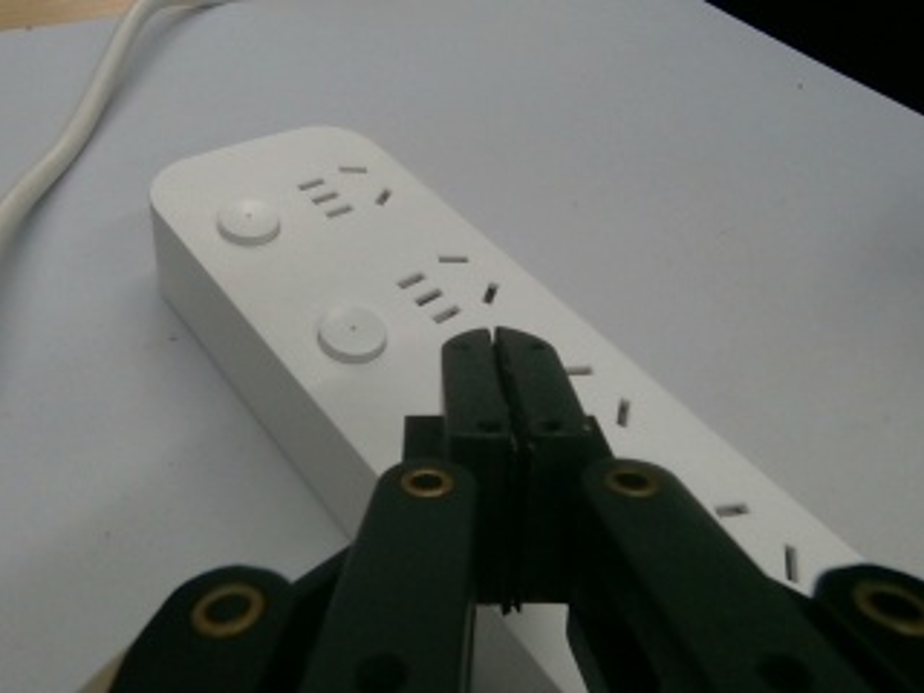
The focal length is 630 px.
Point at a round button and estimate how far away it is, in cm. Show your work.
Position in the image: (347, 330)
Endpoints: (319, 334), (385, 334)
Size in pixels = 385 − 319 = 66 px
True size ≈ 1.4 cm
Depth = focal length × true size ÷ size in pixels = 630 × 1.4 ÷ 66 = 13.4 cm
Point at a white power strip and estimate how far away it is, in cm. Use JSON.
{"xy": [327, 269], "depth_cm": 14.5}
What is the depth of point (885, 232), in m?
0.263
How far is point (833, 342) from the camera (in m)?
0.210
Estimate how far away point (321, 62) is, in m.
0.267
